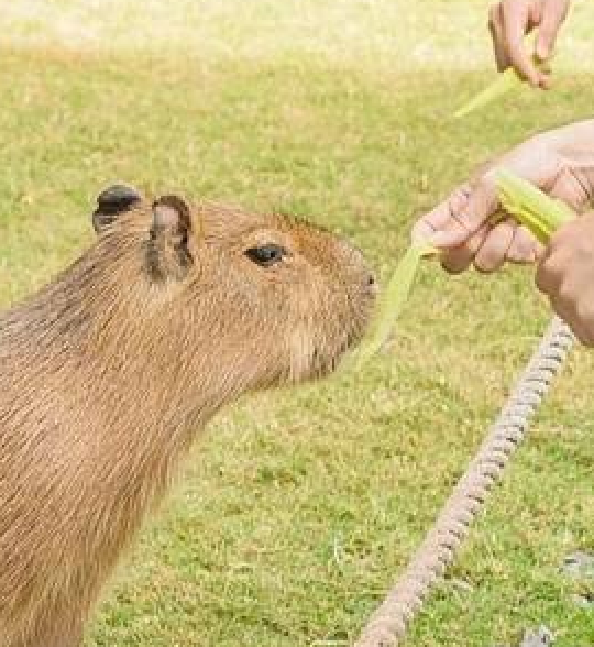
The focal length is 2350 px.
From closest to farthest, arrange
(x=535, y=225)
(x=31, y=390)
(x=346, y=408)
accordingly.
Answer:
(x=535, y=225), (x=31, y=390), (x=346, y=408)

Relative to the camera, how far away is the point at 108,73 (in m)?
6.11

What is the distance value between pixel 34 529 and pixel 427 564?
0.64 meters

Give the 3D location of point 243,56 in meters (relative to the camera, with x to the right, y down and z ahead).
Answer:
(-0.14, -0.72, 6.32)

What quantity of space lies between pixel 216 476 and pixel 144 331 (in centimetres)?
105

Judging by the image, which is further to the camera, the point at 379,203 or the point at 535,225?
the point at 379,203

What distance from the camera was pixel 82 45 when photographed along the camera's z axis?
6439 mm

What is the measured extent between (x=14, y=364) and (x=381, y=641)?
808 mm

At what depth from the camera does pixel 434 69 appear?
6.23 metres

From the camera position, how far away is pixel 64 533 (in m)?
2.64

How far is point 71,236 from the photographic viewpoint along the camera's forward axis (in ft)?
15.7

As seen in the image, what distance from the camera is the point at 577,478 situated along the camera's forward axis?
3.69 meters

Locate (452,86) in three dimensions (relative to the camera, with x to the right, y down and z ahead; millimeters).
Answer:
(400, -609, 6047)

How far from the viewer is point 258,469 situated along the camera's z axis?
3697 millimetres

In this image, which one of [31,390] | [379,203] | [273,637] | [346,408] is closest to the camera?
[31,390]

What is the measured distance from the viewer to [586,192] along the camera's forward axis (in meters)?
2.49

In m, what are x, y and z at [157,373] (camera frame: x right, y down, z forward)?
(-0.16, 0.06, 2.67)

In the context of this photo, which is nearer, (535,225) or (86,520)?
(535,225)

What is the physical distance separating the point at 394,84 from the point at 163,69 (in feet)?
2.02

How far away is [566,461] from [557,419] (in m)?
0.17

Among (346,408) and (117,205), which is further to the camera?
(346,408)

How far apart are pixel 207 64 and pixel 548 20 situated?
2980 millimetres

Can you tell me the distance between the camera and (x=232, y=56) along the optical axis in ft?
20.7
